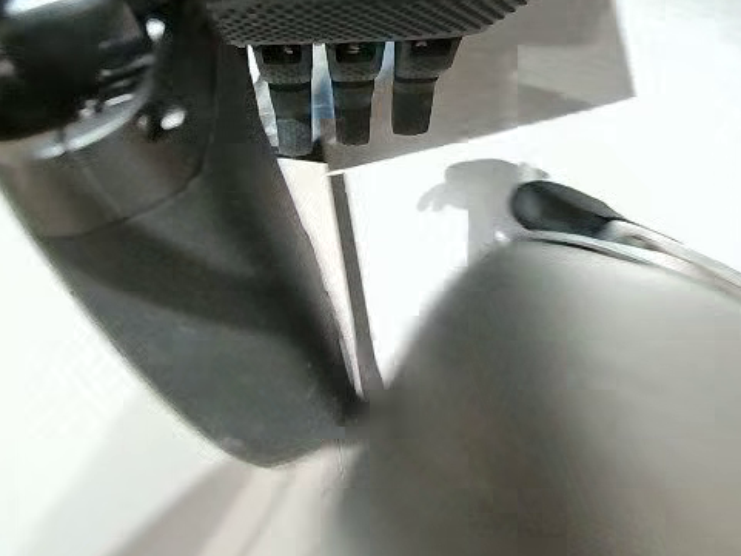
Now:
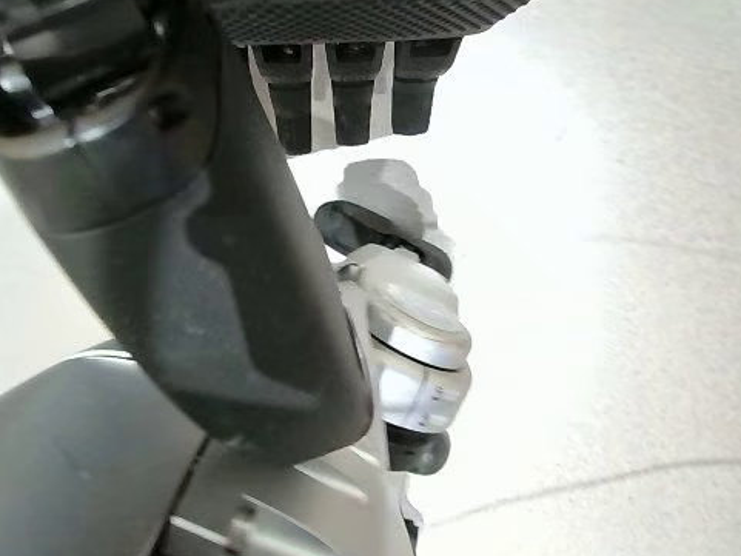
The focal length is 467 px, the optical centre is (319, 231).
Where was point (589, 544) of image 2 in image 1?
out of view
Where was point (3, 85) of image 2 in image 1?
on the gripper
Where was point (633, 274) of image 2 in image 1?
out of view
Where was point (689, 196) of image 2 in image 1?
out of view
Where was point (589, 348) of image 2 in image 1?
out of view
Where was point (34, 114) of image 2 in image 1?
on the gripper
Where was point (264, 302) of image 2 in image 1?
on the gripper
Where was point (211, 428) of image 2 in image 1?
on the gripper
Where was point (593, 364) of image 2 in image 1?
out of view
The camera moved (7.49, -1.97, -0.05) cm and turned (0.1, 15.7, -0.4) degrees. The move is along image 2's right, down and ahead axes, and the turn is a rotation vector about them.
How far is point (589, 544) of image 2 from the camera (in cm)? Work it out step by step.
Same point in image 1: out of view, so can't triangulate
Depth ~ 58.3 cm
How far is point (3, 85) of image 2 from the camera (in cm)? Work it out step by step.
Same point in image 1: it moves with the camera, so can't triangulate
Depth ~ 5.0 cm
